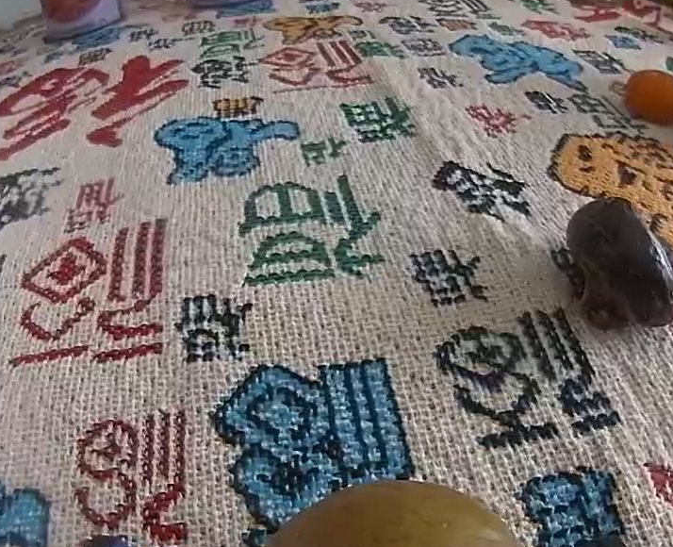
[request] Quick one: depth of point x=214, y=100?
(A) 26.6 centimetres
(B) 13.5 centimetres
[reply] A
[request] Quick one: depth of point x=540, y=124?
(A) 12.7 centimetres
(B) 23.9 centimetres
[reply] B
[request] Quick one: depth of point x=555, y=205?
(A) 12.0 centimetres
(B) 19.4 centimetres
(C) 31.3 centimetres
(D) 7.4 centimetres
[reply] B
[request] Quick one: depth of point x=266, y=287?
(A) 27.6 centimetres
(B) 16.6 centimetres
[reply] B
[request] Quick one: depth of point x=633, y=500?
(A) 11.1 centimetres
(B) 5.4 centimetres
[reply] A
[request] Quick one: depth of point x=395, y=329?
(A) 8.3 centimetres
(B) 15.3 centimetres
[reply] B
